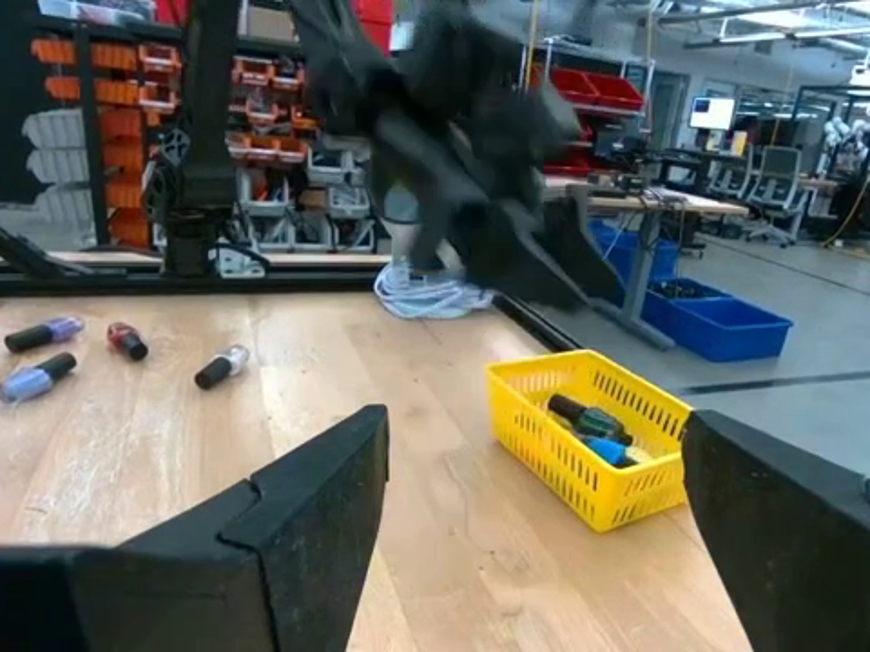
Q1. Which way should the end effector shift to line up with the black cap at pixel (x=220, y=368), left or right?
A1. left

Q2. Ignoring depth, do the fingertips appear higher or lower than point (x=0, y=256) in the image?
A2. Lower.

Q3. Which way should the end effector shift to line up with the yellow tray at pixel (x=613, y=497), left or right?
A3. right

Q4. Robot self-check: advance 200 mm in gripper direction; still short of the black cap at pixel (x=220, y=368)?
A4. Yes.

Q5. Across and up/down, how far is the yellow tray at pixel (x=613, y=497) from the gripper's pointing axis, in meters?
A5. 0.071 right, then 0.158 down

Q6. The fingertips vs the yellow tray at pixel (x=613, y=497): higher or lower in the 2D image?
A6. Higher.

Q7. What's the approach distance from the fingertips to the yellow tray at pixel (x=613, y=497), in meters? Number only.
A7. 0.192

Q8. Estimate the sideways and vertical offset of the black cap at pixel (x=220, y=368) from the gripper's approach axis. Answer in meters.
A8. 0.221 left, then 0.145 down

